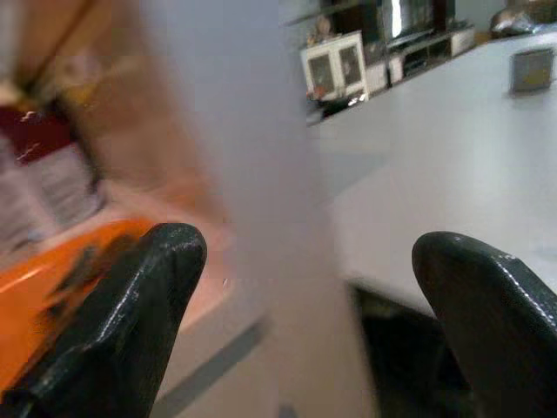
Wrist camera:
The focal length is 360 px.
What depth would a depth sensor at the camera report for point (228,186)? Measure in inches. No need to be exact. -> 9 inches
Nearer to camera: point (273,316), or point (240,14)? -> point (240,14)
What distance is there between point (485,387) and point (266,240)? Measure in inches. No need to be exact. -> 7 inches
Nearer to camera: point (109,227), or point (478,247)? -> point (478,247)
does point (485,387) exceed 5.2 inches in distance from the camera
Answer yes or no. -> no
